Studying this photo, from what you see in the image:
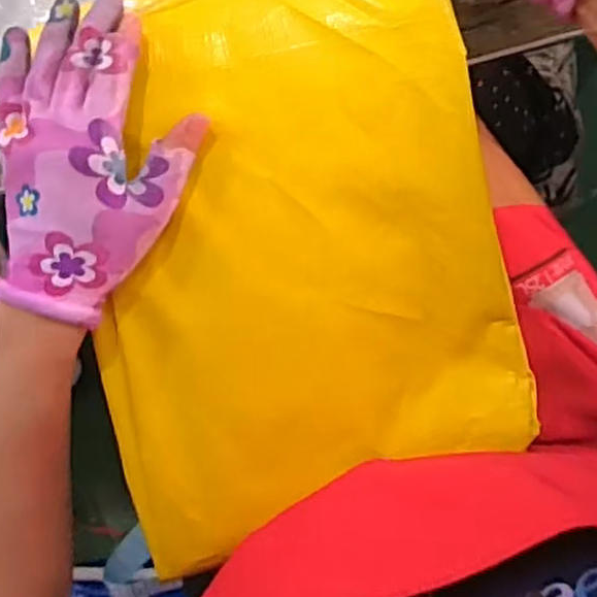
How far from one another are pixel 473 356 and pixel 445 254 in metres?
0.060

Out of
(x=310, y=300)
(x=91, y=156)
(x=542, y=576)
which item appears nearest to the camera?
(x=542, y=576)

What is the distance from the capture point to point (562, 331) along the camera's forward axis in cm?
48.4

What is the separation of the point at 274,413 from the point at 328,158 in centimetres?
13.9

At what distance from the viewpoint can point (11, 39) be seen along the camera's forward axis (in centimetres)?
38.4

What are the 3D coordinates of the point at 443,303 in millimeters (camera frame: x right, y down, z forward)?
(78, 2, 401)

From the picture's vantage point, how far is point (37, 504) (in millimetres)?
404

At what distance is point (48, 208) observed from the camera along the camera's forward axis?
0.371m

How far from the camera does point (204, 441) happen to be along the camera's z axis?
412mm

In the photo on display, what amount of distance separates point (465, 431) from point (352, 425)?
0.063 m

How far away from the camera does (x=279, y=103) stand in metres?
0.380

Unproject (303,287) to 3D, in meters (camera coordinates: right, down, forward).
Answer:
(0.003, -0.007, 0.395)

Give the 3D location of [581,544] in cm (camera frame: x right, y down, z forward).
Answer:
(10.6, 9.1, 29.4)

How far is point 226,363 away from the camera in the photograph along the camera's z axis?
404mm

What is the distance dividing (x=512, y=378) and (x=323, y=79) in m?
0.192

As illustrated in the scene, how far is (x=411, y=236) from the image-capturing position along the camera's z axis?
39.2cm

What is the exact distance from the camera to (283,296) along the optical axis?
396 millimetres

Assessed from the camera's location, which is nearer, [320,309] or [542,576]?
[542,576]

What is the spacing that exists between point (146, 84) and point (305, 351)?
16.8 cm

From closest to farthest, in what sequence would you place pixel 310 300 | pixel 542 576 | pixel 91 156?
pixel 542 576, pixel 91 156, pixel 310 300

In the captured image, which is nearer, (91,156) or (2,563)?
(91,156)

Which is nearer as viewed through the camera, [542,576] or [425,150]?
[542,576]

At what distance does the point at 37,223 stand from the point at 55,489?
144mm
